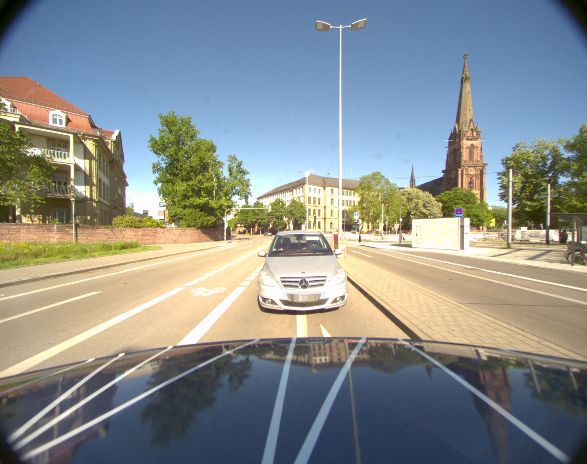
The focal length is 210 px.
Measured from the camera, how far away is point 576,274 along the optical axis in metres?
8.11

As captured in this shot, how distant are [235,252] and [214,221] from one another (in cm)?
1623

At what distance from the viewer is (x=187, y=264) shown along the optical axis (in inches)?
460

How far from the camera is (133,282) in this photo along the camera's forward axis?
7.57m

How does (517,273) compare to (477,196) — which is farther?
(477,196)

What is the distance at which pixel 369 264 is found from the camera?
10150mm

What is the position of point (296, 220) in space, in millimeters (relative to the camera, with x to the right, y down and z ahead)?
(716, -4649, 70622)

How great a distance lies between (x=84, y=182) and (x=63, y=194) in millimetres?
2844

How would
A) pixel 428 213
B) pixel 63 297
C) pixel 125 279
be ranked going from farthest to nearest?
pixel 428 213, pixel 125 279, pixel 63 297

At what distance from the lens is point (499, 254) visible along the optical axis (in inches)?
629

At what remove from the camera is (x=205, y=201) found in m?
30.2

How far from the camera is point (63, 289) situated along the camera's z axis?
22.1 ft

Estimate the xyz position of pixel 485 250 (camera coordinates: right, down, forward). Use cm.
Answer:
(1640, 143, 1769)

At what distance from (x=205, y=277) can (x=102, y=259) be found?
9420 mm

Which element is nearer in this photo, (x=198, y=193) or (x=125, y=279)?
(x=125, y=279)

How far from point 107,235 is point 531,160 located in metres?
71.1

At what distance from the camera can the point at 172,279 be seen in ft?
25.7

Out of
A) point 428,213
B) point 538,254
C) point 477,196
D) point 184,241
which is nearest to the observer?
point 538,254

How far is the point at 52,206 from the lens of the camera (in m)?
27.7

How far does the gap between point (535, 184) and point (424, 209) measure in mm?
23253

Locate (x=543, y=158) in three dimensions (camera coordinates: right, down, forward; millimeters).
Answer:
(51615, -15676, 42779)

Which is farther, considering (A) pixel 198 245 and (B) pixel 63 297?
(A) pixel 198 245

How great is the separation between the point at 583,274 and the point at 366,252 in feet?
33.6
